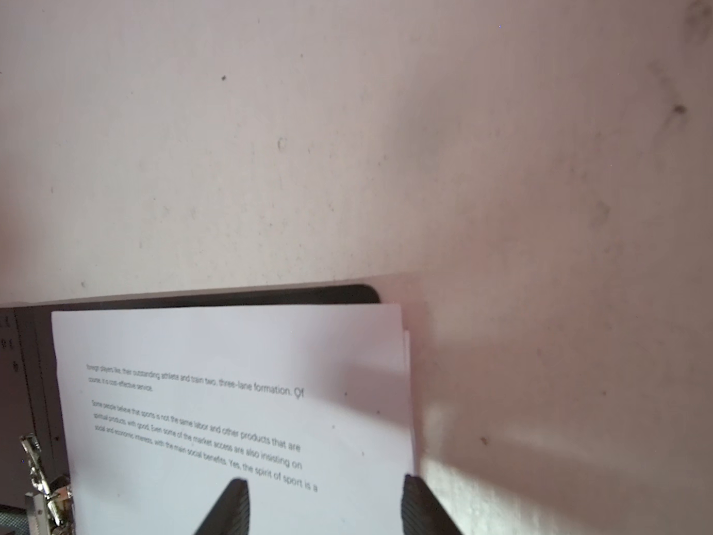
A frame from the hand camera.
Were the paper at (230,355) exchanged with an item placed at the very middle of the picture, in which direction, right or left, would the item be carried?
left
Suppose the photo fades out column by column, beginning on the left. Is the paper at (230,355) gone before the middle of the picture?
yes
